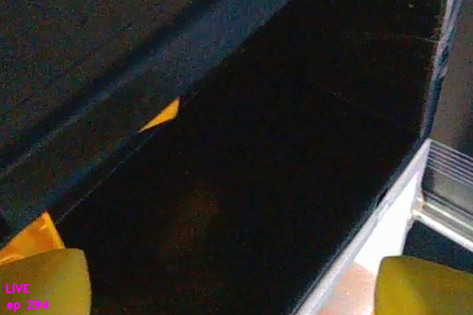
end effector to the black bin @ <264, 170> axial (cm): 7.6
